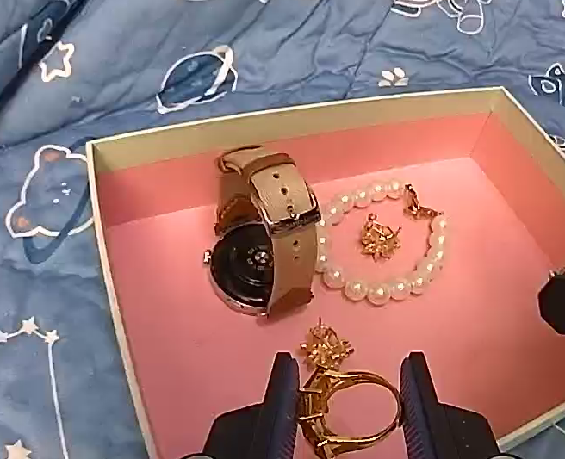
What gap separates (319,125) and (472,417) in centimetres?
15.5

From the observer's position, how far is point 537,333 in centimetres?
21.0

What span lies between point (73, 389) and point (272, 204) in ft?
0.310

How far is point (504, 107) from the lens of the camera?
0.244 m

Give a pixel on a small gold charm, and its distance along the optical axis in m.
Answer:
(378,240), 0.229 m

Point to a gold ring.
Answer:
(343,408)

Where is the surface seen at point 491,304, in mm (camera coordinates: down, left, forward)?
(33, -91, 217)

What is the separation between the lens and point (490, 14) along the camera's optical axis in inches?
13.18

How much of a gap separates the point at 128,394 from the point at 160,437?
0.061 ft

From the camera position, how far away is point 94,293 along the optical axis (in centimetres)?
19.7

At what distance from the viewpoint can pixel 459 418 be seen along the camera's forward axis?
9.2 cm

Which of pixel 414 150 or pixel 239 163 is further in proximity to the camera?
pixel 414 150

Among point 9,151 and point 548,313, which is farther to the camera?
point 9,151

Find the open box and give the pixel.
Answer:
(530,124)

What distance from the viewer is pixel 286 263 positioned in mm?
176

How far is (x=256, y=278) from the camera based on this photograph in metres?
0.202

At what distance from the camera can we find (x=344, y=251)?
0.745 feet

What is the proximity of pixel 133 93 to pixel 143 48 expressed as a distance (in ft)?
0.081

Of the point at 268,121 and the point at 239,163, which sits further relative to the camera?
the point at 268,121

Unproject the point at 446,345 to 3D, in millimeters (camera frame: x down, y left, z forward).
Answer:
(47, -65, 202)
